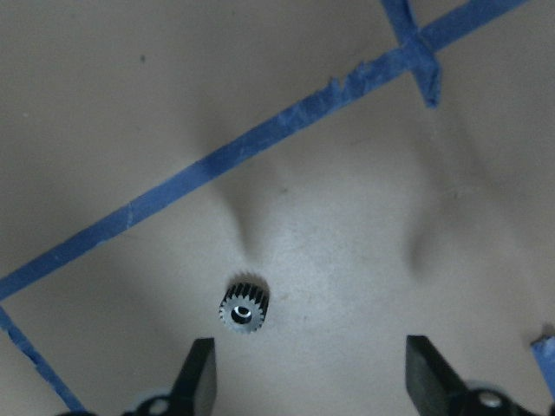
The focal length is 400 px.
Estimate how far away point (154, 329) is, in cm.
20.7
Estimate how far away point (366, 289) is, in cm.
18.5
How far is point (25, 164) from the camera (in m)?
0.184
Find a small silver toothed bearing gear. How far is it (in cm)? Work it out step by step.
Location: (244, 307)
Endpoints: (233, 330), (255, 286)
Span in the image = sqrt((255 - 233)**2 + (330 - 286)**2) = 49 px
True span ~ 2.3 cm
Depth = focal length * true span / span in the image = 400 * 2.3 / 49 = 18.8 cm
